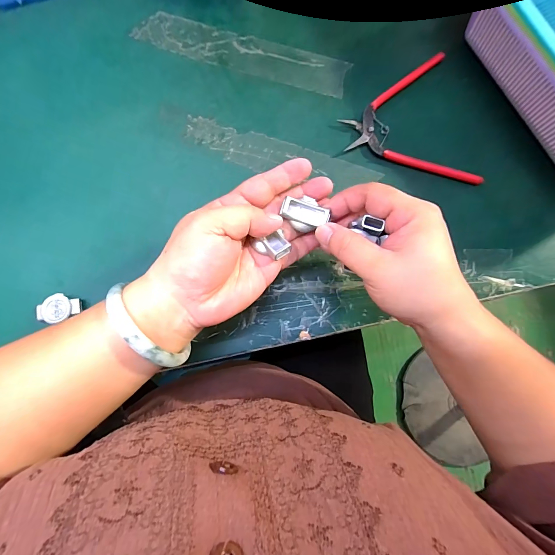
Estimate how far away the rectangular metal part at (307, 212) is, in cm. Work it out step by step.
Opposite edges: (279, 214), (330, 214)
Actual size ≈ 3.8 cm
Size in the image = 330 - 279 = 51 px
Focal length ≈ 310 px
Depth = focal length × actual size / size in the image = 310 × 3.8 / 51 = 23.1 cm
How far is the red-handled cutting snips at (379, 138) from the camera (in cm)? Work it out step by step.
Opposite edges: (438, 52), (479, 185)
Actual size ≈ 14.1 cm
Size in the image = √((479 - 438)² + (185 - 52)²) = 139 px
Depth = focal length × actual size / size in the image = 310 × 14.1 / 139 = 31.4 cm
